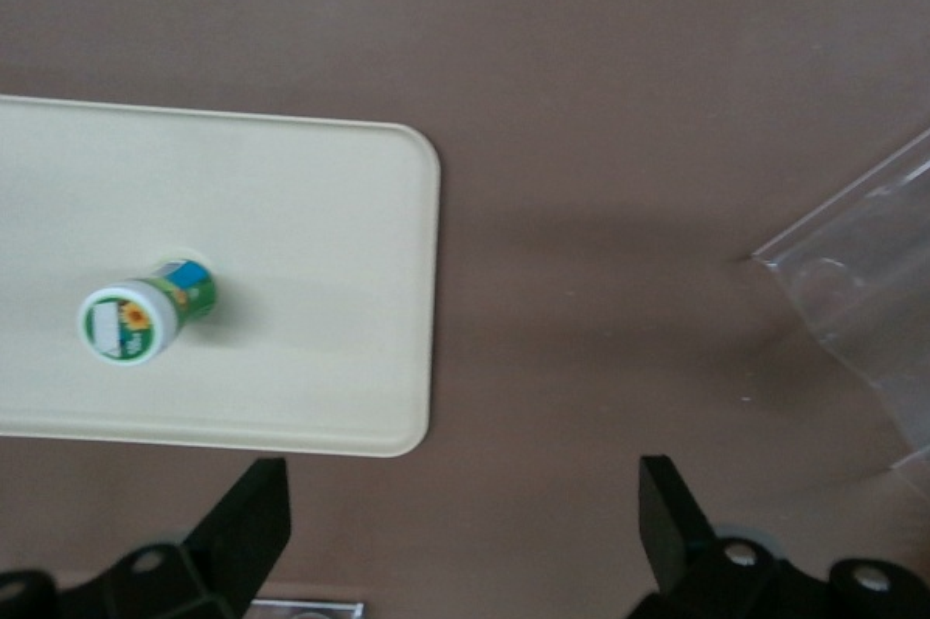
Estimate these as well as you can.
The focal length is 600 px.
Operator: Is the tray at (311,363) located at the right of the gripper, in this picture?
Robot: no
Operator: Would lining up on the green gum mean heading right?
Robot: no
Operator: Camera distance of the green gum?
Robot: around 0.378 m
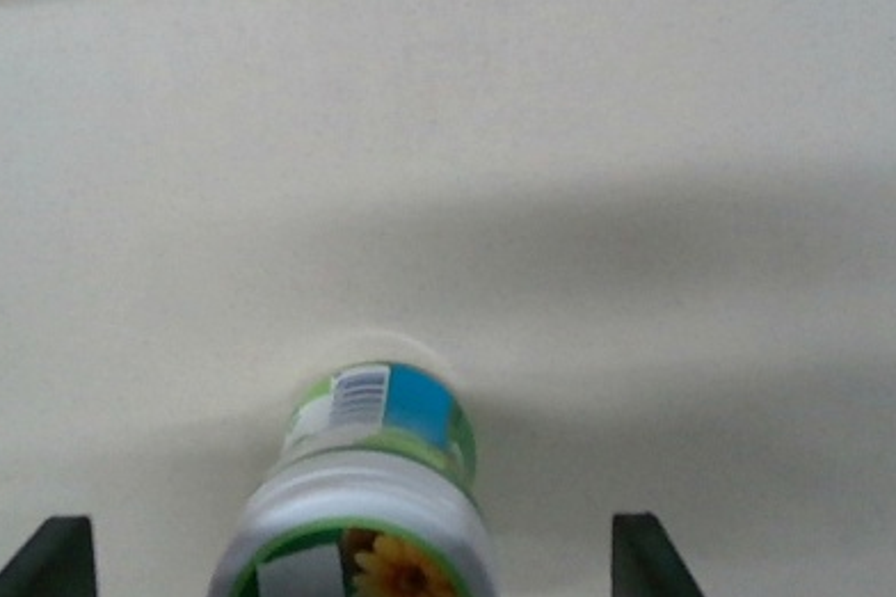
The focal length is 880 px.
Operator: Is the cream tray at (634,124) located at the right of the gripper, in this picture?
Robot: yes
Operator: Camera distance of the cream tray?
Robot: around 0.227 m
